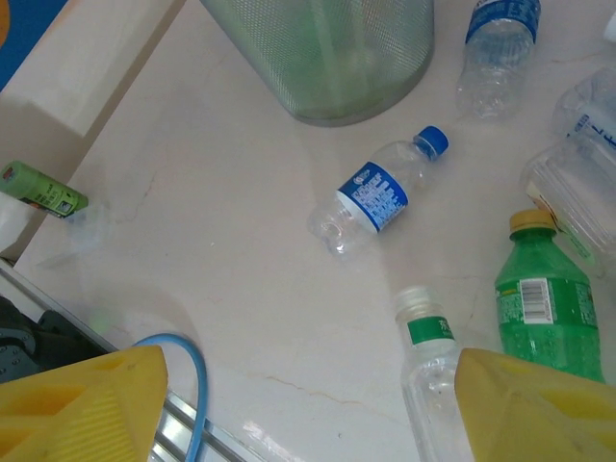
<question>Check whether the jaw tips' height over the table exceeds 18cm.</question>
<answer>yes</answer>
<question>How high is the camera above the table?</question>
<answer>35.3cm</answer>
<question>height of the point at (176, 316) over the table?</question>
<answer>0.0cm</answer>
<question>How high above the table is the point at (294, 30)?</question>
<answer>14.6cm</answer>
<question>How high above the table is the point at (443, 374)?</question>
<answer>5.5cm</answer>
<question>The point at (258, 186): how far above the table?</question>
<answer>0.0cm</answer>
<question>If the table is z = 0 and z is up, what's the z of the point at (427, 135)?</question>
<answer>3.8cm</answer>
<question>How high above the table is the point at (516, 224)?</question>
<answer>4.3cm</answer>
